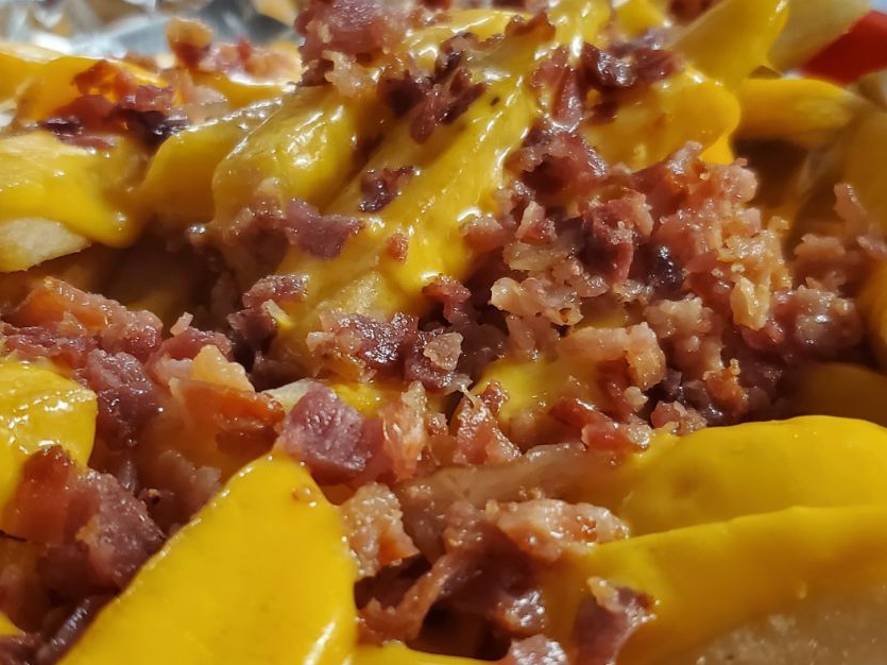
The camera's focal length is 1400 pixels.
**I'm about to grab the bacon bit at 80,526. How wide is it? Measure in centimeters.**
1.4 cm

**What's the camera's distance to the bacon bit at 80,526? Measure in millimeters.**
156 mm

